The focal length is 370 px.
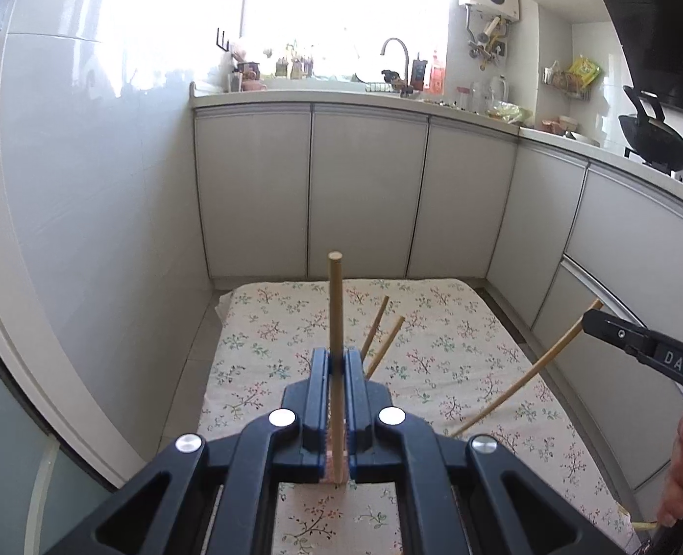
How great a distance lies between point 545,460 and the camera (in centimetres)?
31.5

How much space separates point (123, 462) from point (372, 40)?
179.9 centimetres

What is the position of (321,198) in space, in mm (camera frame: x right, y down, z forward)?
(-66, -267, 996)

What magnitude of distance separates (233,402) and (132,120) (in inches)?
23.40

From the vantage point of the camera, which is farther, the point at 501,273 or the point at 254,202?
the point at 501,273

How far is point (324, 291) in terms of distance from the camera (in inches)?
26.01

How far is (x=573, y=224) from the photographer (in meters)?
0.730

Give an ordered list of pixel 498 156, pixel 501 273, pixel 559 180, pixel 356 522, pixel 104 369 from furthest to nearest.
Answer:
pixel 501 273, pixel 498 156, pixel 559 180, pixel 104 369, pixel 356 522

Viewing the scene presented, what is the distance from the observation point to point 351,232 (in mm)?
1072

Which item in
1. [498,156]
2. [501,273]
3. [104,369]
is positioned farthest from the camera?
[501,273]

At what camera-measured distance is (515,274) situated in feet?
3.430

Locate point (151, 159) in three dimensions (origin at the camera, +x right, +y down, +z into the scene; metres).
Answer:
(-0.453, -0.286, 0.581)

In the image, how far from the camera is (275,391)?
42.8 cm

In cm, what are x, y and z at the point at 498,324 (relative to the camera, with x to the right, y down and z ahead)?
(34.9, 10.2, 60.5)

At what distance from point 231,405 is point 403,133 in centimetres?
92.1

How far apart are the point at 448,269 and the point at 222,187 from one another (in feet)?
3.048

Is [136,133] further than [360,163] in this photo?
No

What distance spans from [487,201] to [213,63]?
1.197 metres

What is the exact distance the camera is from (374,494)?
0.966 feet

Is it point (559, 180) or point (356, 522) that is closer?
point (356, 522)

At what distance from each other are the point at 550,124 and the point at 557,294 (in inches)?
34.33

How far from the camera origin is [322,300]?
0.635 meters

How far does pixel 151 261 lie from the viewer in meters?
0.627
